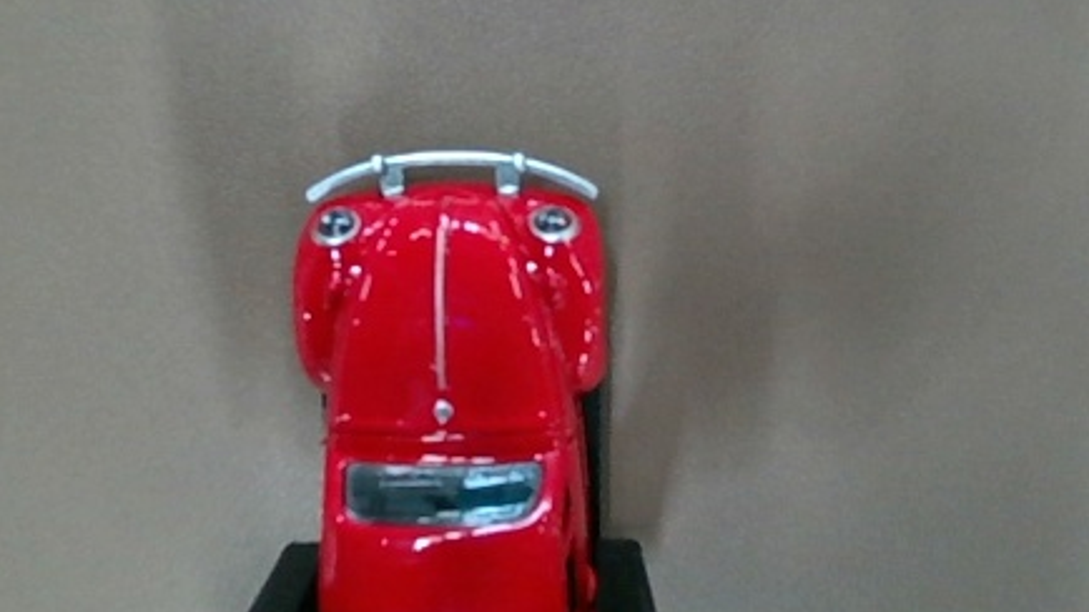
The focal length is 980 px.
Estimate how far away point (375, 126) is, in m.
0.153
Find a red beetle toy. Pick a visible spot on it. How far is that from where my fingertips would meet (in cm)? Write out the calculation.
Where the fingertips would meet: pixel (463, 594), depth: about 16.4 cm
Red beetle toy: pixel (447, 297), depth: about 13.5 cm
Forward = object depth - fingertip depth = 13.5 - 16.4 = -2.9 cm
Right of the fingertips: about 0.0 cm
Down from the fingertips: about -5.2 cm
Total distance = sqrt(forward^2 + right^2 + down^2) = sqrt((-2.9)^2 + 0.0^2 + (-5.2)^2) = 6.0 cm
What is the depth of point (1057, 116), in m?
0.149
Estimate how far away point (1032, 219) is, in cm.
15.3
